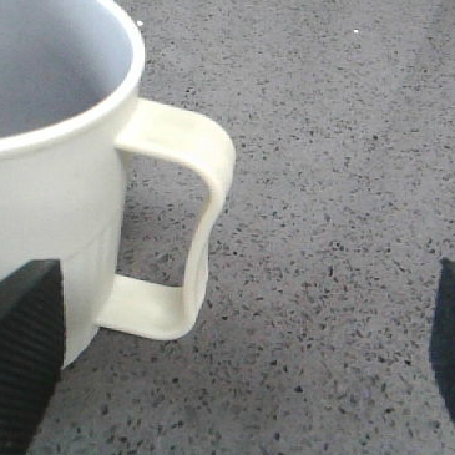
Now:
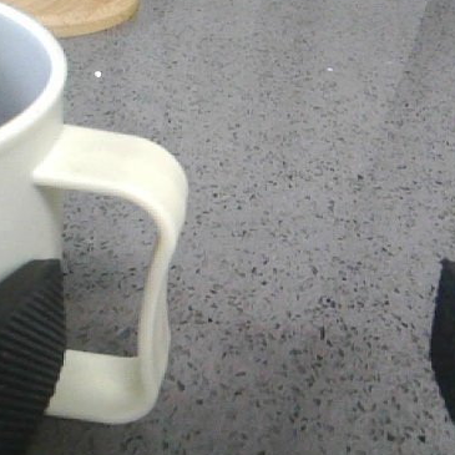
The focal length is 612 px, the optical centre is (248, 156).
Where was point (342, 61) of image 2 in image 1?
[367, 23]
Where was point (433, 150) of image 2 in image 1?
[445, 116]
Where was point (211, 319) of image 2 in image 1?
[236, 252]
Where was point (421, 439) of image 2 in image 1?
[407, 363]
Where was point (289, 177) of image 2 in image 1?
[311, 133]
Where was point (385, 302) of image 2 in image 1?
[387, 249]
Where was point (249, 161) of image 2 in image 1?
[275, 115]
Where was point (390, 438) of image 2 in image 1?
[381, 360]
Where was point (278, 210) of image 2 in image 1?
[299, 162]
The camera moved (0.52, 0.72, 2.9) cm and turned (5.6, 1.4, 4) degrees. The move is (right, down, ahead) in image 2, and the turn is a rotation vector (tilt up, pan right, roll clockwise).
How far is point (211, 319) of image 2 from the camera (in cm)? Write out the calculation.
Same point in image 1: (236, 252)
Lens distortion: small
With the camera's turn undone = (236, 252) rotated by (-5.6, -1.4, -4) degrees = (230, 316)
Shift in x = 230 − 211 = 19 px
Pixels from centre = 230 − 248 = -18 px
Depth = (focal length × move right − pixels from centre × move ahead) / shift = (612 × 0.52 − (-18) × 2.9) / 19 = (318.24 − (-52.2)) / 19 = 370.44 / 19 = 19.5 cm
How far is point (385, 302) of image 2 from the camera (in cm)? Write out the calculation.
Same point in image 1: (387, 249)
Lens distortion: small
With the camera's turn undone = (387, 249) rotated by (-5.6, -1.4, -4) degrees = (382, 301)
Shift in x = 382 − 385 = -3 px, too small to triangulate
Estimated depth ≈ 21.5 cm
